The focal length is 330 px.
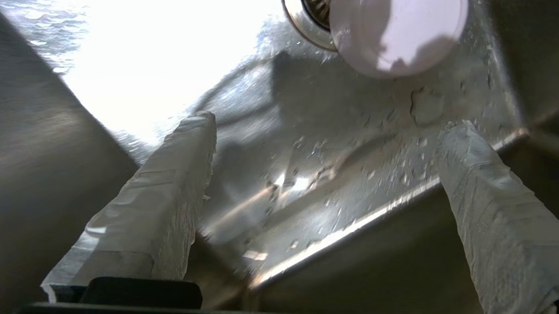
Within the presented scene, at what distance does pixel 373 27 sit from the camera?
26.3 centimetres

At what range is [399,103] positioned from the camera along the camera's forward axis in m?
0.34

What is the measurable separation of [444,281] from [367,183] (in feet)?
0.40

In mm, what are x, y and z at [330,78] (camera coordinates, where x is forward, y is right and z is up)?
(327, 52, 79)

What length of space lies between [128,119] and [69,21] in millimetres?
97

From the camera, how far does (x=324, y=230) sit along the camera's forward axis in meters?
0.38

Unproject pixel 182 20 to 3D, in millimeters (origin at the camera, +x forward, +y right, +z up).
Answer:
(302, -89, 126)

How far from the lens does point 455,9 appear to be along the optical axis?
10.20 inches

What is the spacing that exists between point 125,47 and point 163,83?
0.149ft

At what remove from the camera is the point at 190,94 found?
32.3 centimetres

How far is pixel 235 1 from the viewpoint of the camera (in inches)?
11.84

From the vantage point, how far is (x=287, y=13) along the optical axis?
1.003 ft

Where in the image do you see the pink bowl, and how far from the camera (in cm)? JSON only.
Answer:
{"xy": [398, 16], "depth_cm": 26.0}

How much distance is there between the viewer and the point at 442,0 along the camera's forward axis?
256 mm

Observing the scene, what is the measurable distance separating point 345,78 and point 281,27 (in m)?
0.08
